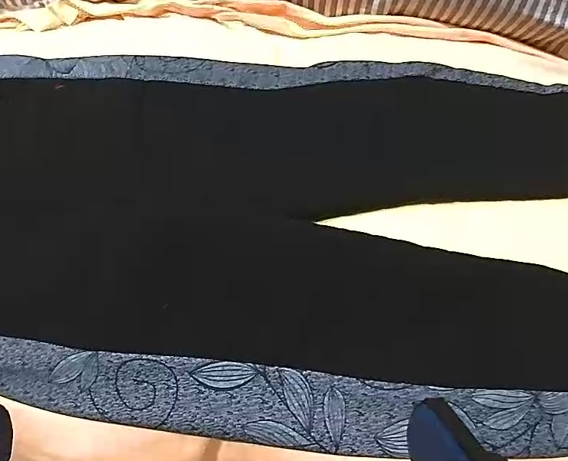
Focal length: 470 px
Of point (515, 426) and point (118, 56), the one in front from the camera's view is point (515, 426).
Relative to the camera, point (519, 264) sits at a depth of 0.381 m.
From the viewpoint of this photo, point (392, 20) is 0.498 m away.
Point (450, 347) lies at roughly 0.348 m from the camera.
